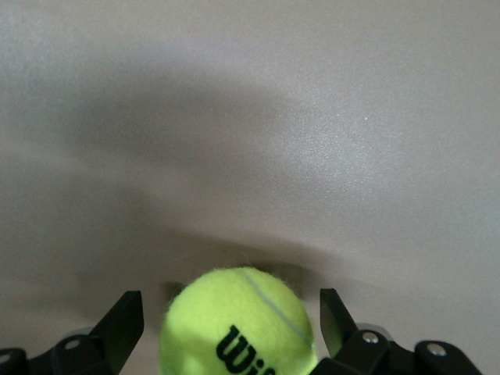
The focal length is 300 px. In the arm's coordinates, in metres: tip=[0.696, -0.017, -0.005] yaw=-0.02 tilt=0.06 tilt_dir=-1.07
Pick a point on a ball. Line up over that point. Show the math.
Ball: at (235, 322)
Spot straight below the gripper: (232, 296)
Offset right in the image ~ 0.003 m
Offset up in the image ~ 0.019 m, after correcting for the viewing angle (in raw pixels, the point is below the landing spot)
Image right, in the arm's axes = (cos(yaw), sin(yaw)) = (cos(-0.02), sin(-0.02)) = (1.000, -0.020)
Image up, in the arm's axes = (-sin(yaw), cos(yaw)) = (0.020, 1.000)
Move = offset right * image right + offset up * image up = 0.003 * (1.000, -0.020) + 0.019 * (0.020, 1.000) = (0.003, 0.019) m
Goal = tip + move = (0.696, -0.017) + (0.003, 0.019) = (0.699, 0.002) m
Length of the move = sqrt(0.003**2 + 0.019**2) = 0.019 m
Lined up before moving (within 0.02 m)? 0.019 < 0.02, so yes
